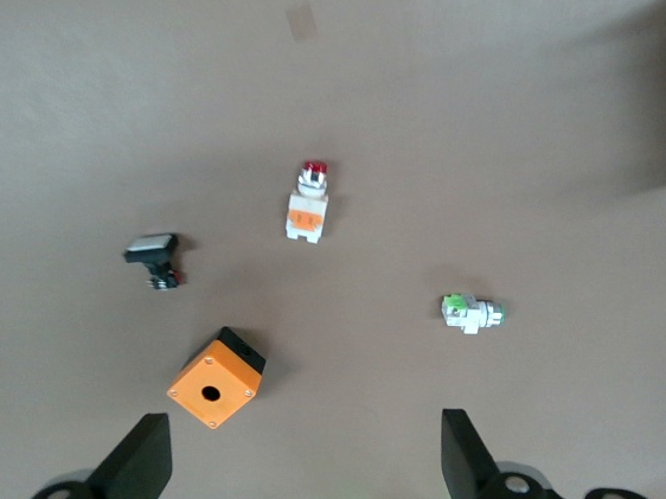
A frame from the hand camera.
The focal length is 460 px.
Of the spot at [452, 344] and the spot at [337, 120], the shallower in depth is the spot at [337, 120].
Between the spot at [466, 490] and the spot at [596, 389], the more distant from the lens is the spot at [596, 389].
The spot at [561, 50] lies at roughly 41.8 centimeters from the camera.
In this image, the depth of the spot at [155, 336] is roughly 56.3 centimeters.
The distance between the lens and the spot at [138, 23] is 43.2 centimeters.
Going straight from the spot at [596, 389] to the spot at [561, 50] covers 39.6 centimeters.
